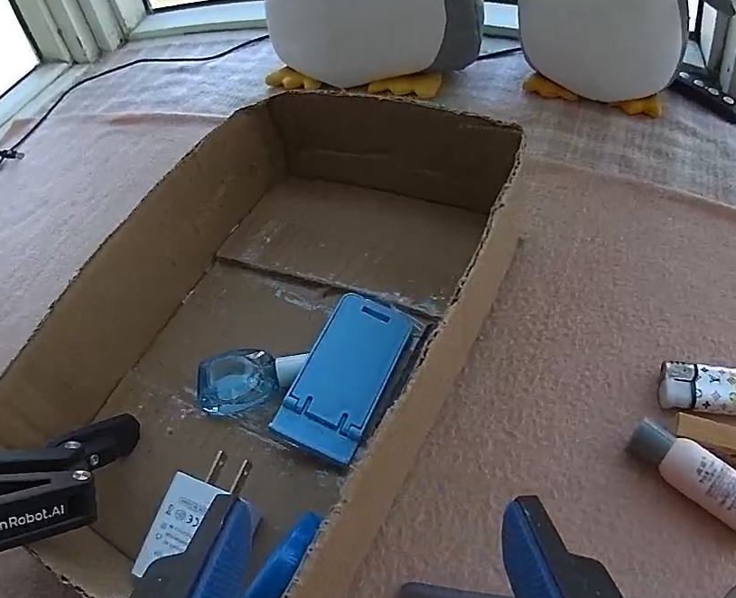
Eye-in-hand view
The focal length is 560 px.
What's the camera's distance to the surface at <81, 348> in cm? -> 24.4
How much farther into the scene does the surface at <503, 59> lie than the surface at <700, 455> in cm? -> 24.8
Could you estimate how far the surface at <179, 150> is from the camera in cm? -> 40.8
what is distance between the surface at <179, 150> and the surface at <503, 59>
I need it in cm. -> 27.1
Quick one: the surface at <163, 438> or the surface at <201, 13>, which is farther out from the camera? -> surface at <201, 13>
